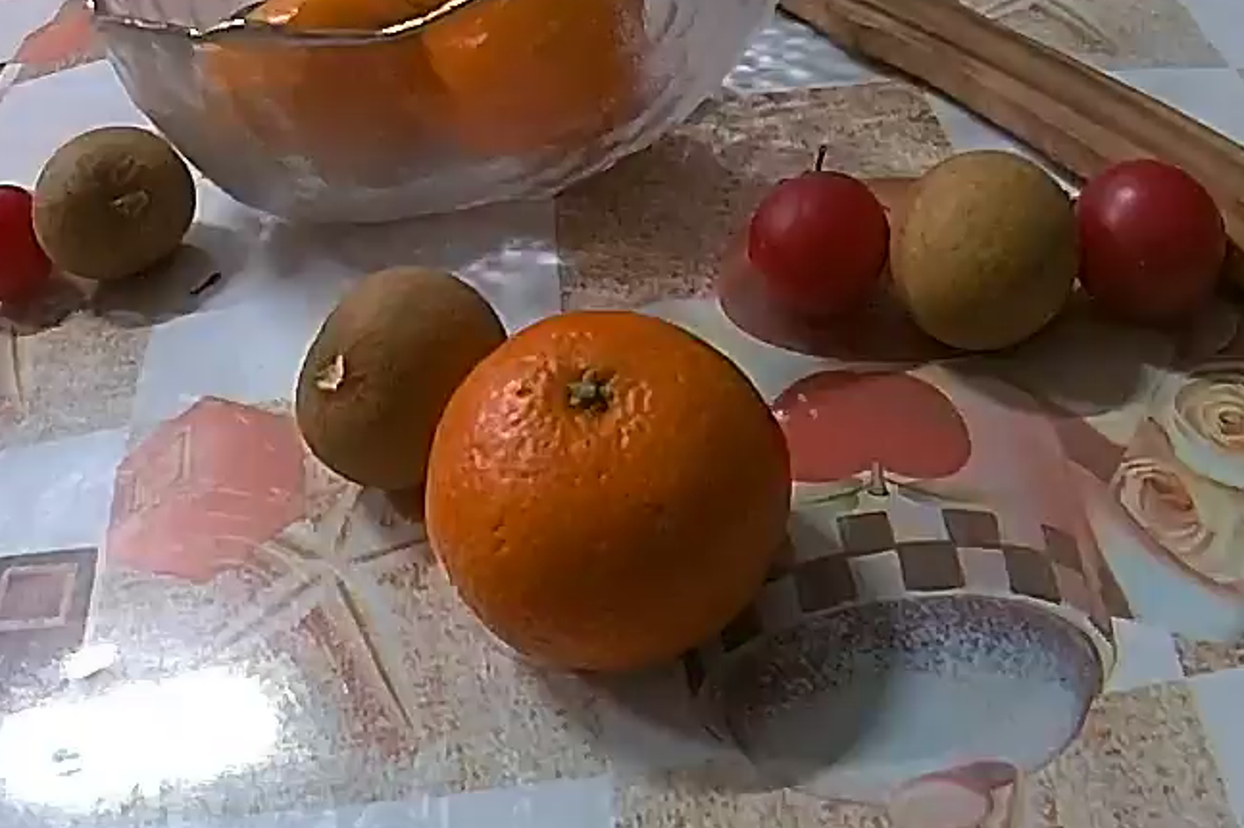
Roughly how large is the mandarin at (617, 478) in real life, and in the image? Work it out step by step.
True span ≈ 3.7 cm
Edge pixels: (478, 618), (732, 364)
Apparent span = sqrt((732 - 478)^2 + (618 - 364)^2) = 359 px
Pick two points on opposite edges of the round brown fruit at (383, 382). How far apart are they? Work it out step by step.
True span ≈ 2.8 cm
Edge pixels: (333, 470), (448, 272)
Apparent span = sqrt((448 - 333)^2 + (470 - 272)^2) = 229 px
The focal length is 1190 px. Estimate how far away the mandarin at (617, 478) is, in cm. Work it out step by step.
Depth = focal length * true span / apparent span = 1190 * 3.7 / 359 = 12.3 cm
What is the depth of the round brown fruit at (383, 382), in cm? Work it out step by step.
Depth = focal length * true span / apparent span = 1190 * 2.8 / 229 = 14.6 cm
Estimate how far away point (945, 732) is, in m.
0.128
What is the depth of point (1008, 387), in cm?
15.9
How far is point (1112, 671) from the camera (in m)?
0.132
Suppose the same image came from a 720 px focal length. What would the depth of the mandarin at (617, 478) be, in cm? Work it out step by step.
Depth = focal length * true span / apparent span = 720 * 3.7 / 359 = 7.4 cm
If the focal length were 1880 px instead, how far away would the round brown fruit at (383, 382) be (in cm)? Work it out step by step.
Depth = focal length * true span / apparent span = 1880 * 2.8 / 229 = 23.0 cm
